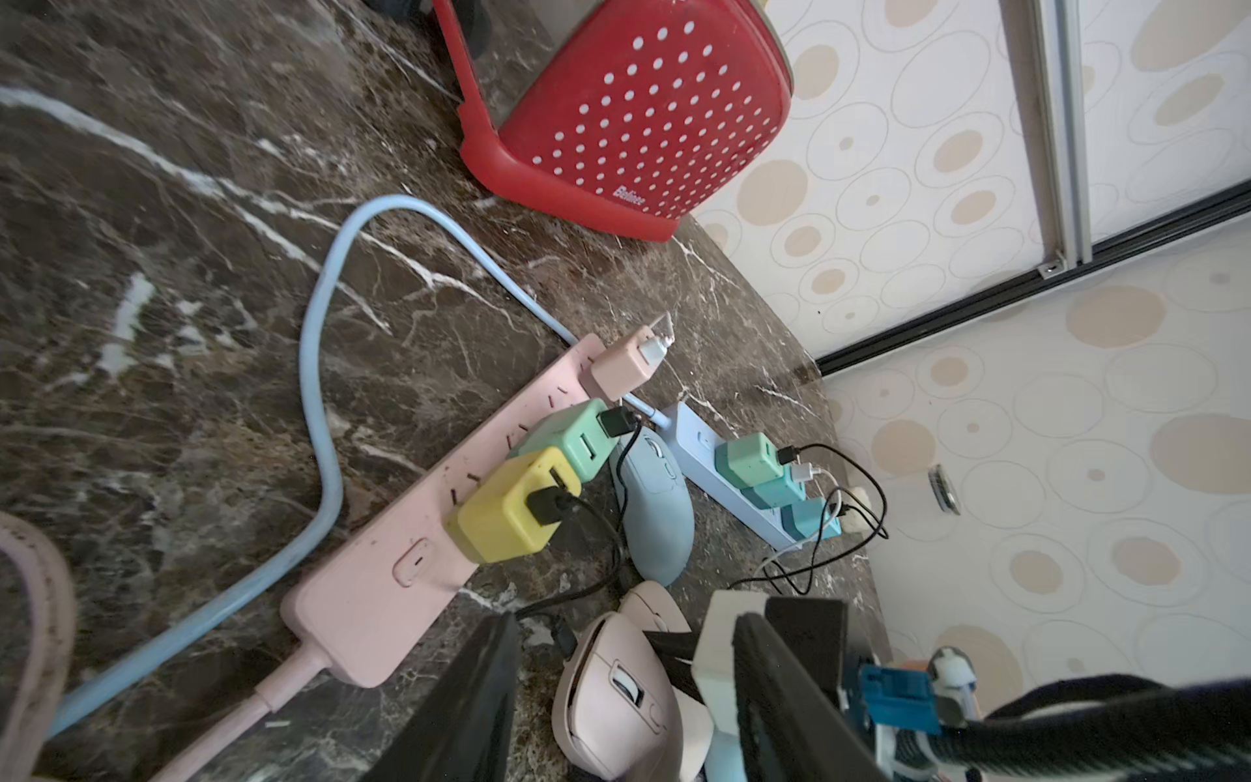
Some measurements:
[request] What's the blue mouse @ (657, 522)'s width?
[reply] 4.9 centimeters
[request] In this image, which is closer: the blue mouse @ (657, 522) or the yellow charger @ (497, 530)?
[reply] The yellow charger
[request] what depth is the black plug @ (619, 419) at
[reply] 21.3 centimeters
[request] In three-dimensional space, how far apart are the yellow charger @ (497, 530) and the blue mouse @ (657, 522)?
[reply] 15.5 centimeters
